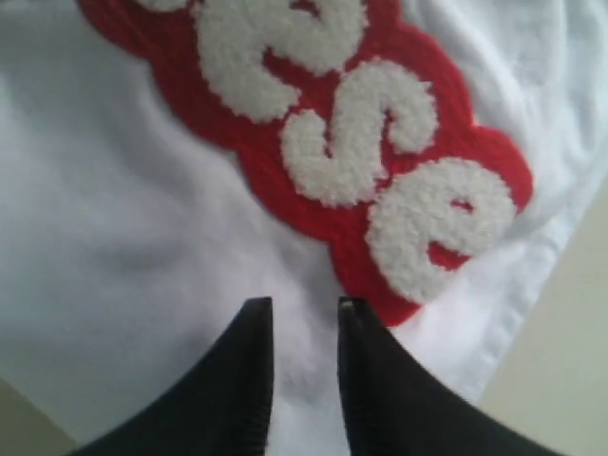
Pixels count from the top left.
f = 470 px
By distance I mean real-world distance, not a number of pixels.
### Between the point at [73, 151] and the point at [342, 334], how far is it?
8.6 centimeters.

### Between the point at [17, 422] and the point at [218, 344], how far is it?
7.9 centimeters.

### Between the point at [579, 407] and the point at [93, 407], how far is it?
20.1 centimeters.

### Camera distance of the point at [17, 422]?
12.9 centimeters.

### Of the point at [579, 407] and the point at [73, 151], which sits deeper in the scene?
The point at [579, 407].

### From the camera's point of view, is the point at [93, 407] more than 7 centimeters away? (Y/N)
Y.

